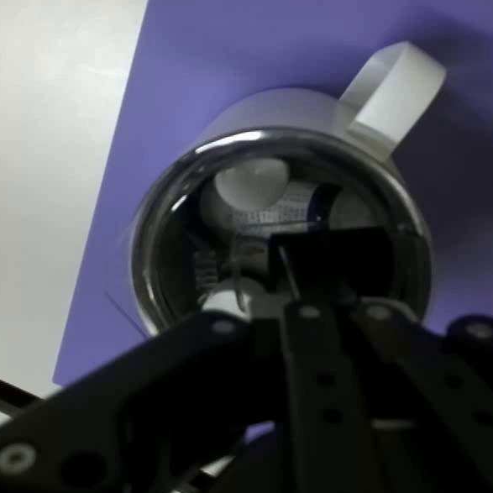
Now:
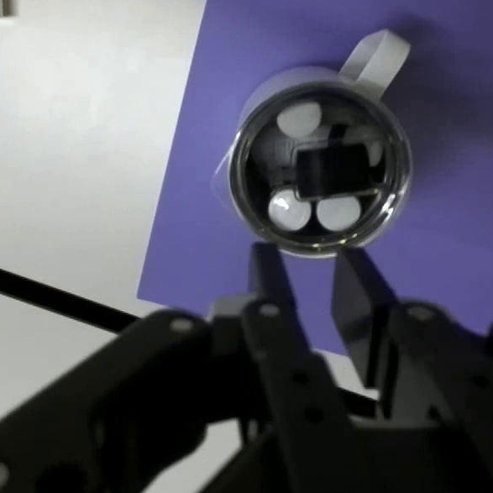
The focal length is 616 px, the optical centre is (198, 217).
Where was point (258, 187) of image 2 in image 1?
[182, 286]
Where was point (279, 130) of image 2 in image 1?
[219, 197]
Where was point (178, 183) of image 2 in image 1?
[110, 235]
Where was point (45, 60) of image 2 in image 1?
out of view
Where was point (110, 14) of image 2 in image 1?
out of view
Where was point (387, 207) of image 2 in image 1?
hidden
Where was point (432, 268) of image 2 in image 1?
hidden
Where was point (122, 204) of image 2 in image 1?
[36, 256]
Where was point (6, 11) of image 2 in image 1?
out of view
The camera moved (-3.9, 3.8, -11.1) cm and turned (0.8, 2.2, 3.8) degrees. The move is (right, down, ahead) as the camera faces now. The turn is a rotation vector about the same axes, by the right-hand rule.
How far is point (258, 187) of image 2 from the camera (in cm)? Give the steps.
Match in image 1: (182, 286)
Lens distortion: small
Without the rotation = (182, 286) rotated by (-0.8, -2.2, -3.8) degrees = (163, 297)
Parallax in y = 297 − 187 = 110 px
Pixels from centre = 297 − 217 = 80 px
Depth = (focal length × move down − pixels from centre × move ahead) ÷ parallax = (616 × 3.8 − 80 × (-11.1)) ÷ 110 = (2340.8 − (-888)) ÷ 110 = 3228.8 ÷ 110 = 29.4 cm
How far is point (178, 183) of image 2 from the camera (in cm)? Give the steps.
Match in image 1: (110, 235)
Lens distortion: small
Without the rotation = (110, 235) rotated by (-0.8, -2.2, -3.8) degrees = (87, 250)
Parallax in x = 87 − 178 = -91 px
Pixels from centre = 87 − 198 = -111 px
Depth = (focal length × move right − pixels from centre × move ahead) ÷ parallax = (616 × (-3.9) − (-111) × (-11.1)) ÷ (-91) = (-2402.4 − 1232.1) ÷ (-91) = -3634.5 ÷ (-91) = 39.9 cm
